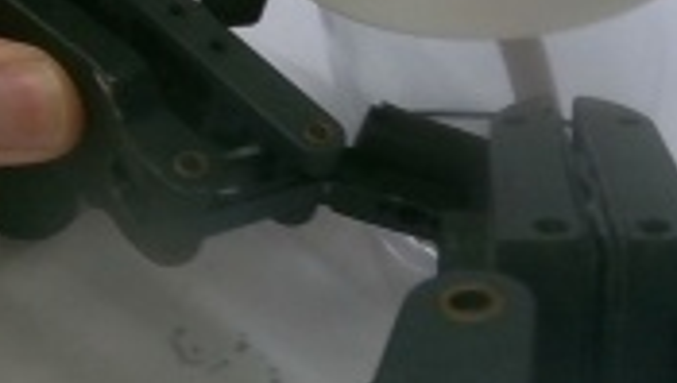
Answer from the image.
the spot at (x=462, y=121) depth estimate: 14 cm.
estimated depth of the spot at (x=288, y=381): 19 cm.
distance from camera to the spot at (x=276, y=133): 14 cm.
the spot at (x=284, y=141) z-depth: 14 cm.
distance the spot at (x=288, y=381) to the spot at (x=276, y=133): 7 cm.
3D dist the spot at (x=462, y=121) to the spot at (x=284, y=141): 3 cm.
